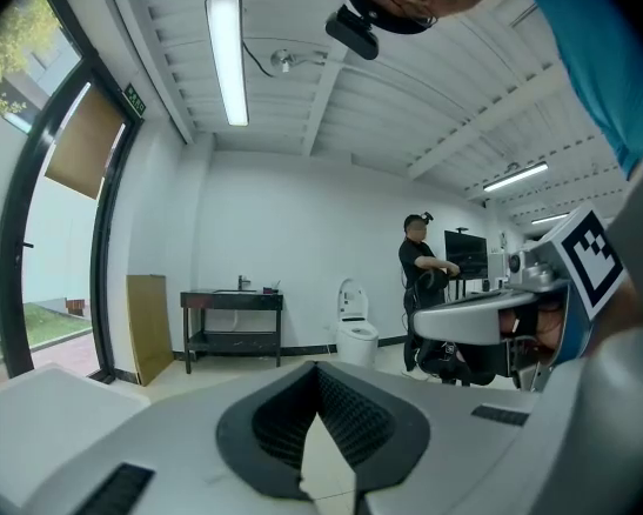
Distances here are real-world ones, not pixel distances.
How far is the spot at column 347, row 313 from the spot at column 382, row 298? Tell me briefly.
Best guess: 2.1 feet.
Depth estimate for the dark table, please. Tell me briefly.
6.1 feet.
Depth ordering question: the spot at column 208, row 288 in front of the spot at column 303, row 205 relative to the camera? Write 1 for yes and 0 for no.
1
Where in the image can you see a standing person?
column 419, row 269
